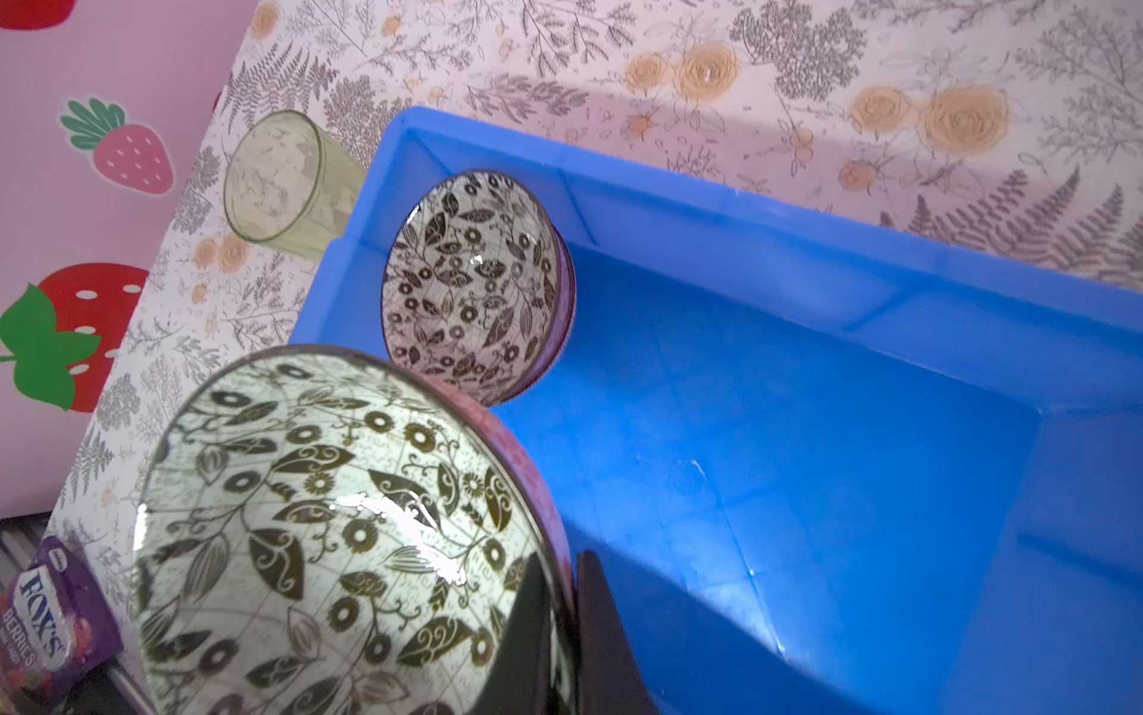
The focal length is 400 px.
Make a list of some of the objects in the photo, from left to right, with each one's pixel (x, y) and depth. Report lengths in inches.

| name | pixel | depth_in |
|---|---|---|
| green transparent cup | [289, 187] | 9.8 |
| blue plastic bin | [812, 462] | 8.6 |

